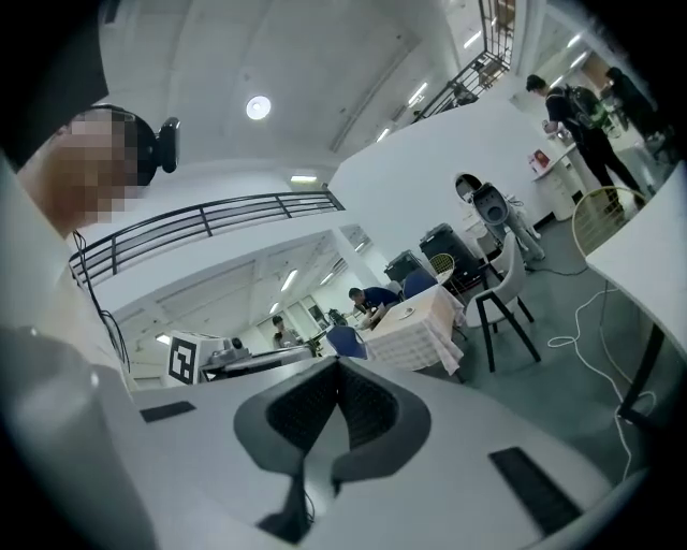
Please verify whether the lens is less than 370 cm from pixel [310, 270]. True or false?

false

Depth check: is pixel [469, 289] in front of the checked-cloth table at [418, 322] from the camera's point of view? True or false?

false

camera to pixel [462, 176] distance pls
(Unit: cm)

about 211.7 cm

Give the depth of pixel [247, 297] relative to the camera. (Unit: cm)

about 406.9 cm

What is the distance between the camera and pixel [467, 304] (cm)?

about 181.4 cm

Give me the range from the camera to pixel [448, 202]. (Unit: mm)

about 2443 mm

